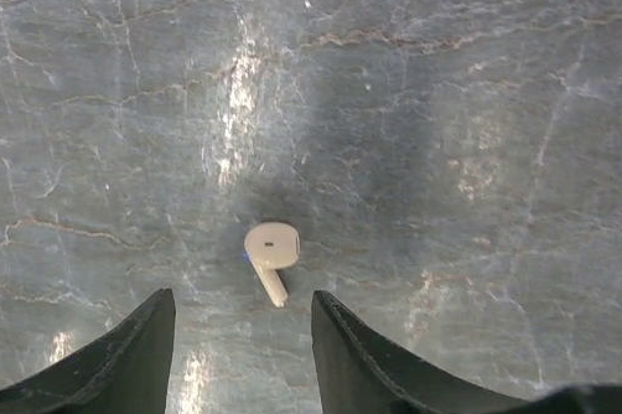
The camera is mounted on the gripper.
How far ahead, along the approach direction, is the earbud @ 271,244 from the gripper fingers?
About 1.7 cm, forward only.
